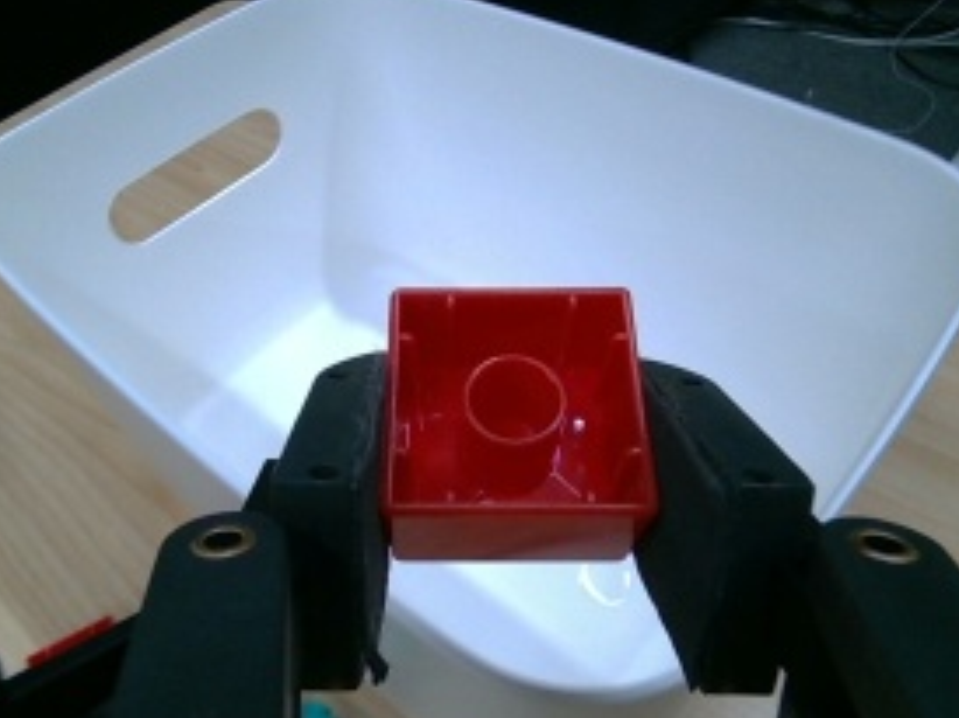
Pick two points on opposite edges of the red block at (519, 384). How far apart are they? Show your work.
True size ≈ 3.5 cm
Edge pixels: (519, 288), (519, 558)
Size in pixels = 558 - 288 = 270 px
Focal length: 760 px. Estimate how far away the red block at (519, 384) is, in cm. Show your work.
Distance = focal length * true size / size in pixels = 760 * 3.5 / 270 = 9.9 cm
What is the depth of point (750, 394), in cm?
28.6
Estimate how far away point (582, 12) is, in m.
1.505
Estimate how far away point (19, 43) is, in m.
0.748
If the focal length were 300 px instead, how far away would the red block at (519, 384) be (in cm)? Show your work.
Distance = focal length * true size / size in pixels = 300 * 3.5 / 270 = 3.9 cm
